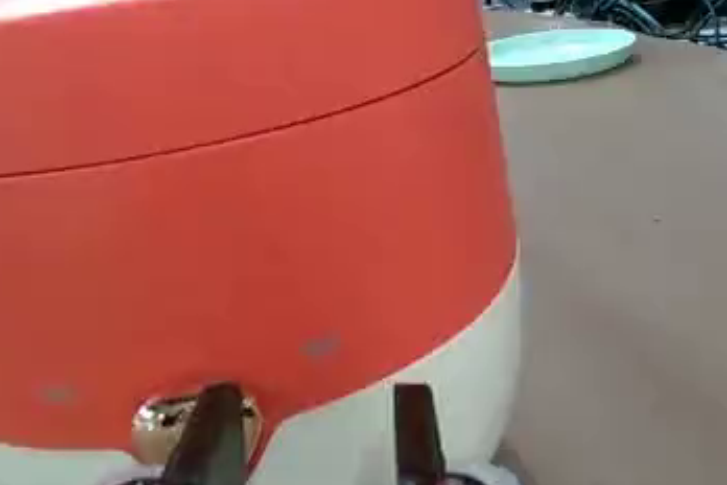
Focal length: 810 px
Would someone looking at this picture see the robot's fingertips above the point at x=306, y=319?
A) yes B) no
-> B
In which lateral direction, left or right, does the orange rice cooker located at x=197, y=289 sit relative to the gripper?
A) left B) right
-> A
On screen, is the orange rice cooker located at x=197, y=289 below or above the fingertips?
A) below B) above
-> B
